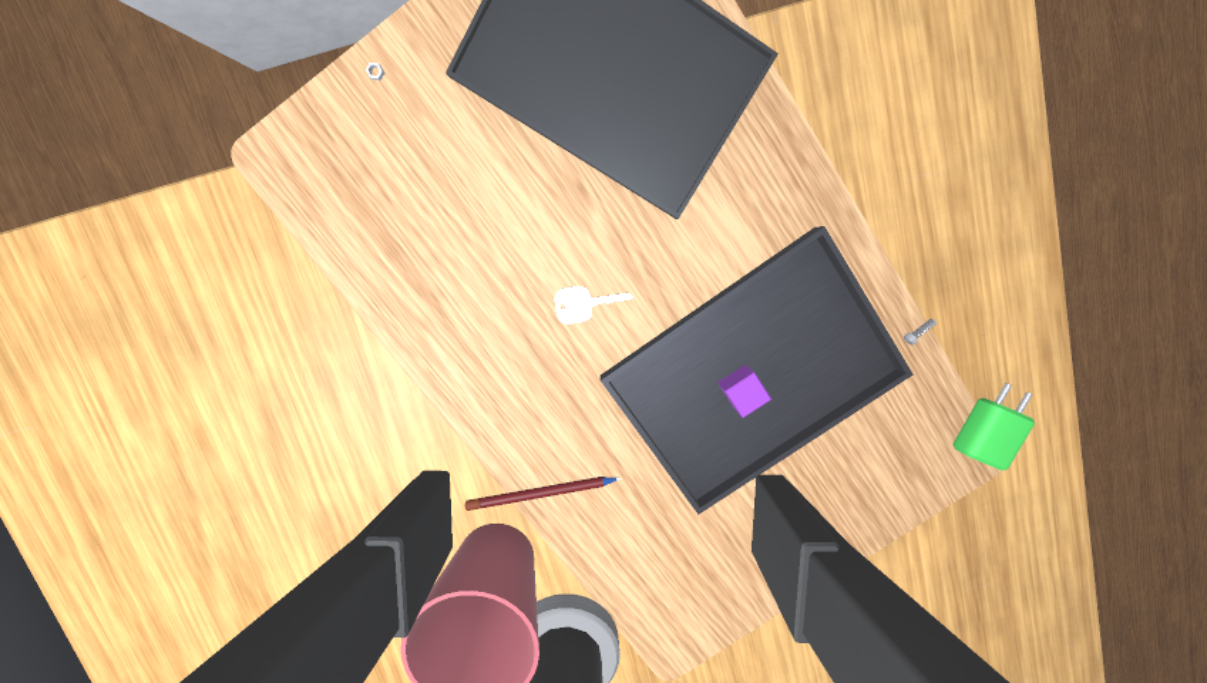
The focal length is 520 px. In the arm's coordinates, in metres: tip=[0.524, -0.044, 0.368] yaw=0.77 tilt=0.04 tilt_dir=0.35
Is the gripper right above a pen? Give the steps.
Pen: pixel (538, 493)
Going straight down, the gripper lands at: (591, 325)
Gap right in the picture: about -0.040 m
Gap up in the picture: about -0.132 m
Picture right, in the arm's axes = (cos(yaw), sin(yaw)) = (cos(0.77), sin(0.77)) = (0.718, 0.696)
Picture up, in the arm's axes = (-sin(yaw), cos(yaw)) = (-0.696, 0.718)
Move = gap right * picture right + gap up * picture up = -0.040 * (0.718, 0.696) + (-0.132) * (-0.696, 0.718) = (0.063, -0.123) m
New position = tip + move = (0.524, -0.044) + (0.063, -0.123) = (0.587, -0.167) m
Length of the move = sqrt(0.063^2 + (-0.123)^2) = 0.138 m
Lined up (within 0.02 m)? 0.138 >= 0.02, so no
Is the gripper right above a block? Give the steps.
Block: pixel (745, 390)
Going straight down, the gripper lands at: (591, 325)
Gap right in the picture: about 0.112 m
Gap up in the picture: about -0.043 m
Picture right, in the arm's axes = (cos(yaw), sin(yaw)) = (cos(0.77), sin(0.77)) = (0.718, 0.696)
Picture up, in the arm's axes = (-sin(yaw), cos(yaw)) = (-0.696, 0.718)
Move = gap right * picture right + gap up * picture up = 0.112 * (0.718, 0.696) + (-0.043) * (-0.696, 0.718) = (0.110, 0.047) m
New position = tip + move = (0.524, -0.044) + (0.110, 0.047) = (0.634, 0.003) m
Length of the move = sqrt(0.110^2 + 0.047^2) = 0.120 m
Lined up (within 0.02 m)? 0.120 >= 0.02, so no
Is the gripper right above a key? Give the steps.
Key: pixel (581, 303)
Going straight down, the gripper lands at: (591, 325)
Gap right in the picture: about -0.007 m
Gap up in the picture: about 0.017 m
Picture right, in the arm's axes = (cos(yaw), sin(yaw)) = (cos(0.77), sin(0.77)) = (0.718, 0.696)
Picture up, in the arm's axes = (-sin(yaw), cos(yaw)) = (-0.696, 0.718)
Move = gap right * picture right + gap up * picture up = -0.007 * (0.718, 0.696) + 0.017 * (-0.696, 0.718) = (-0.017, 0.007) m
New position = tip + move = (0.524, -0.044) + (-0.017, 0.007) = (0.507, -0.037) m
Length of the move = sqrt((-0.017)^2 + 0.007^2) = 0.018 m
Lined up (within 0.02 m)? 0.018 < 0.02, so yes
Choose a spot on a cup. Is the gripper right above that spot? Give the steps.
Cup: pixel (478, 623)
Going straight down, the gripper lands at: (591, 325)
Gap right in the picture: about -0.084 m
Gap up in the picture: about -0.223 m
Picture right, in the arm's axes = (cos(yaw), sin(yaw)) = (cos(0.77), sin(0.77)) = (0.718, 0.696)
Picture up, in the arm's axes = (-sin(yaw), cos(yaw)) = (-0.696, 0.718)
Move = gap right * picture right + gap up * picture up = -0.084 * (0.718, 0.696) + (-0.223) * (-0.696, 0.718) = (0.095, -0.219) m
New position = tip + move = (0.524, -0.044) + (0.095, -0.219) = (0.619, -0.263) m
Length of the move = sqrt(0.095^2 + (-0.219)^2) = 0.239 m
Lined up (within 0.02 m)? 0.239 >= 0.02, so no
